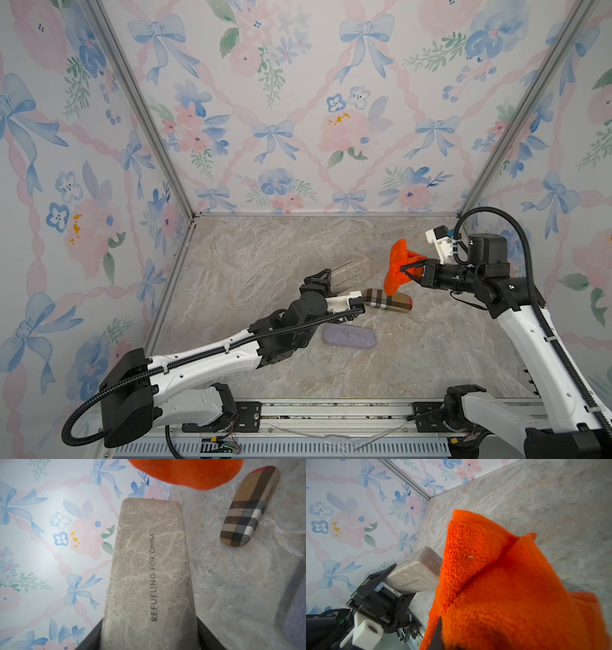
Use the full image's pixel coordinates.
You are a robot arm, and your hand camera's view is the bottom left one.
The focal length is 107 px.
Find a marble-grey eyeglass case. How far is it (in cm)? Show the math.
Location: (149, 566)
Opposite edges: (110, 574), (190, 574)
Size in pixels = 190 − 110 = 80 px
Physical size ≈ 6.1 cm
Depth = focal length × physical size ÷ size in pixels = 107 × 6.1 ÷ 80 = 8.2 cm
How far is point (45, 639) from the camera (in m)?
0.477
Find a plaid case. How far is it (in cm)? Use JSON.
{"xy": [248, 508], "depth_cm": 22.9}
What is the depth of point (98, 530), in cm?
53.7
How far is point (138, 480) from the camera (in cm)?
60.1
